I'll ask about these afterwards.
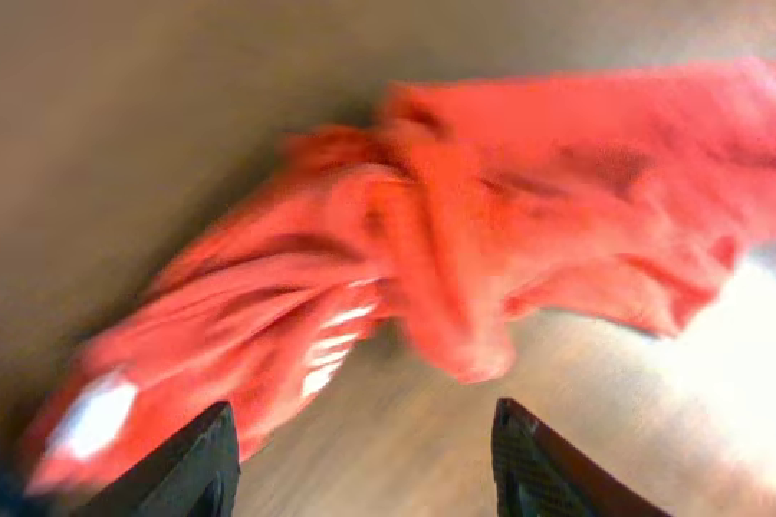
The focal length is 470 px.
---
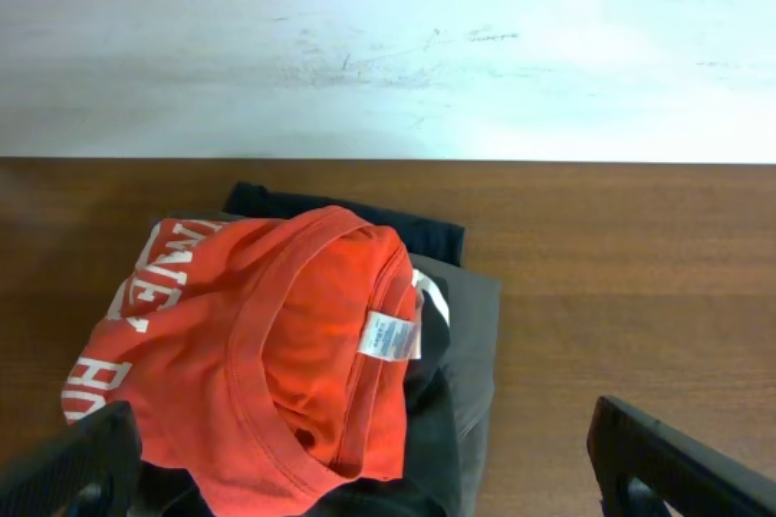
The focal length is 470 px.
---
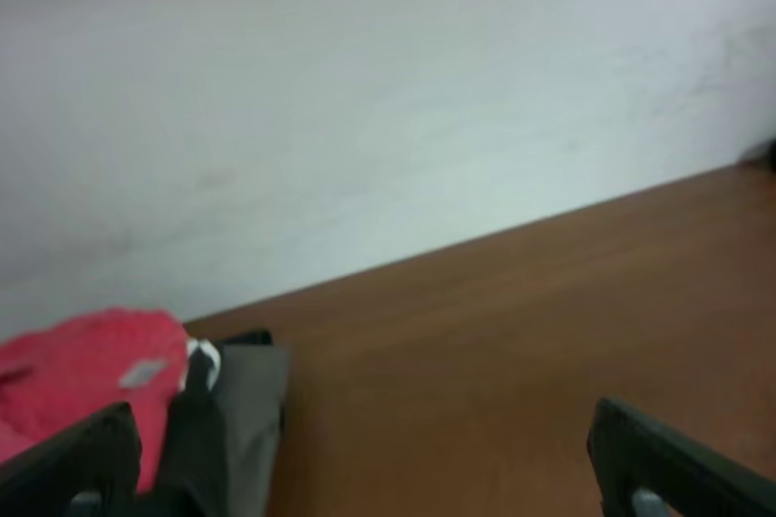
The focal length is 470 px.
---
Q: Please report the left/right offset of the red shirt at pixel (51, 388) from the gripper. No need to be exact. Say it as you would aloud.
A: left by two hundred thirteen millimetres
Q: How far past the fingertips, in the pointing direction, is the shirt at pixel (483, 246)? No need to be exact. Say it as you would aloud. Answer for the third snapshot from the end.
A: one hundred seventy-six millimetres
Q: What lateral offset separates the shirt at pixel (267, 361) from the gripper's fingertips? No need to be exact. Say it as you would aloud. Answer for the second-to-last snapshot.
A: left by sixty millimetres
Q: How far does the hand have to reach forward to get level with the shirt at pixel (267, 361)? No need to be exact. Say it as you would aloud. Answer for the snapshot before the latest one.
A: one hundred fifty-five millimetres
